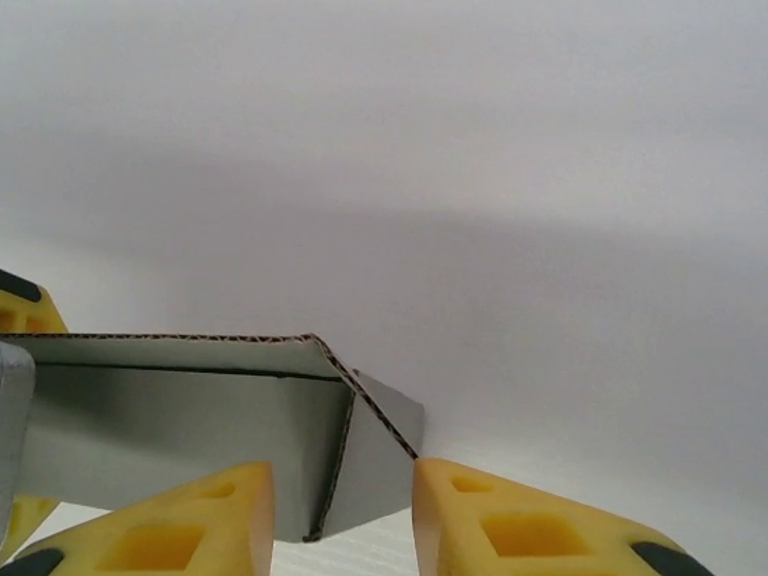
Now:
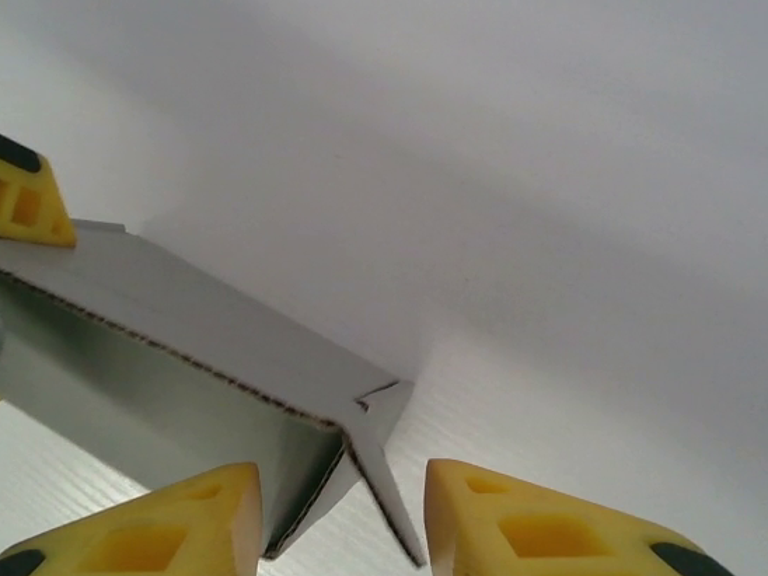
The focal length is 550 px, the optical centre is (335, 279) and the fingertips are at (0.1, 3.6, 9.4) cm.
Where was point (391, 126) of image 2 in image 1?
[348, 202]
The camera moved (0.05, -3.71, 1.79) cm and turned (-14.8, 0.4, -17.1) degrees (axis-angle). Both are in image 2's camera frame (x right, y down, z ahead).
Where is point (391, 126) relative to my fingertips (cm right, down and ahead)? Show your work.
Match in image 1: (348, 202)
Lens distortion: small
With the camera's turn undone = (348, 202) rotated by (14.8, -0.4, 17.1) degrees = (391, 58)
Parallax in y = 58 - 126 = -68 px
Pixels from centre = 58 - 279 = -221 px
Depth = (focal length * move down - pixels from centre * move ahead) / parallax = (550 * (-3.71) - (-221) * 1.79) / (-68) = (-2040.5 - (-395.59)) / (-68) = -1644.91 / (-68) = 24.2 cm
Right of the camera = (x - centre x) * depth / focal length = (391 - 335) * 24.2 / 550 = 2.5 cm
Down from the camera = (y - centre y) * depth / focal length = (126 - 279) * 24.2 / 550 = -6.7 cm
From the fingertips = (right, down, depth) - fingertips = (2.5, -6.7, 24.2) - (0.1, 3.6, 9.4) = (2.4, -10.3, 14.8) cm
Between the fingers? no
